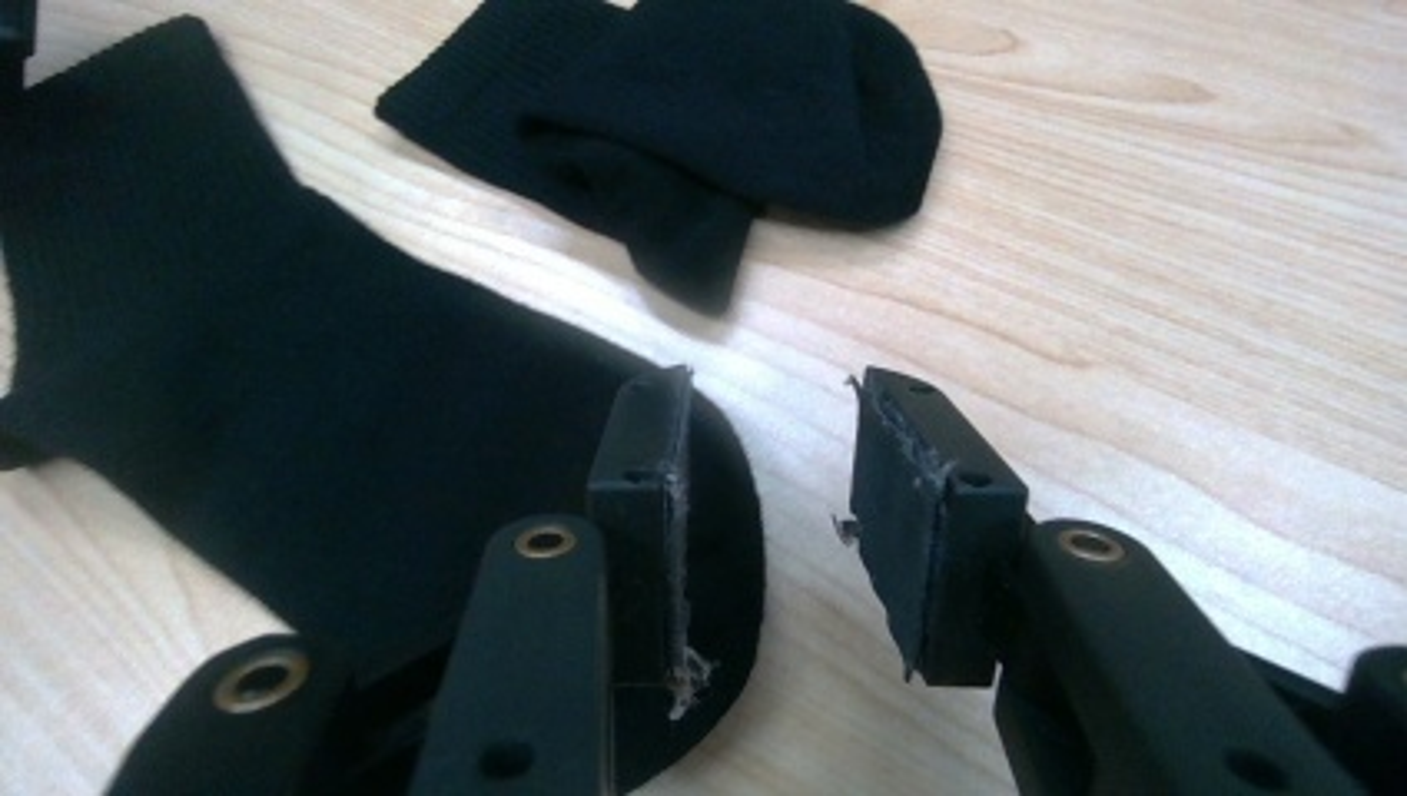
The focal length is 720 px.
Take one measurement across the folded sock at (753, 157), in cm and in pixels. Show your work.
True size ≈ 12.9 cm
Edges: (443, 157), (934, 157)
Apparent size = 934 - 443 = 491 px
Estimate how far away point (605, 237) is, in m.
0.180
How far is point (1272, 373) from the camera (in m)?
0.150
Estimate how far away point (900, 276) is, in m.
0.168
